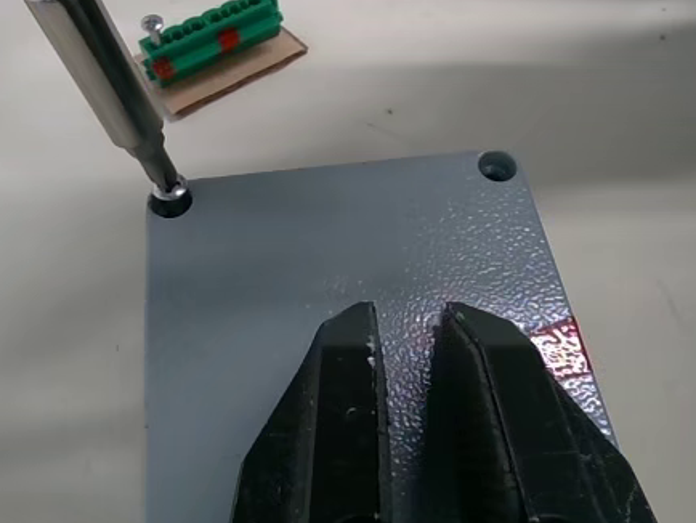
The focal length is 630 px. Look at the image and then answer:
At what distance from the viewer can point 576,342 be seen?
0.332 ft

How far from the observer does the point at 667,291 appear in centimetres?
17.4

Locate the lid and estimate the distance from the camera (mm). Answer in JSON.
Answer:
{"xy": [332, 291], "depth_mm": 105}

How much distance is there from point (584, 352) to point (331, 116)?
13.1 centimetres

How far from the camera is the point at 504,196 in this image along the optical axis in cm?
11.7

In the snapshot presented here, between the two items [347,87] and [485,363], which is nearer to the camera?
[485,363]

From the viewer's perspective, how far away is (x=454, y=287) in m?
0.107

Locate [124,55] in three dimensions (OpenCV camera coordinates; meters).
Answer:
(-0.031, -0.029, 0.088)

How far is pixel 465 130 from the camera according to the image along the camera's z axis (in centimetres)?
20.3

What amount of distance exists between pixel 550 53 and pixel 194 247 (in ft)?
0.541

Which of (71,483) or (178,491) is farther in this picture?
(71,483)

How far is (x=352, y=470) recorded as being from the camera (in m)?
0.062

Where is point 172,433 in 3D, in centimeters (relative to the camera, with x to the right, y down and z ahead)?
(-2.7, 2.6, 9.5)

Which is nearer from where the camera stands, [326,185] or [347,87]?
[326,185]

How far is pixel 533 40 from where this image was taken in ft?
0.736

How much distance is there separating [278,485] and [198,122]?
159 mm

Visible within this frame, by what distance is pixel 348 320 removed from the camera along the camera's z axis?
93mm
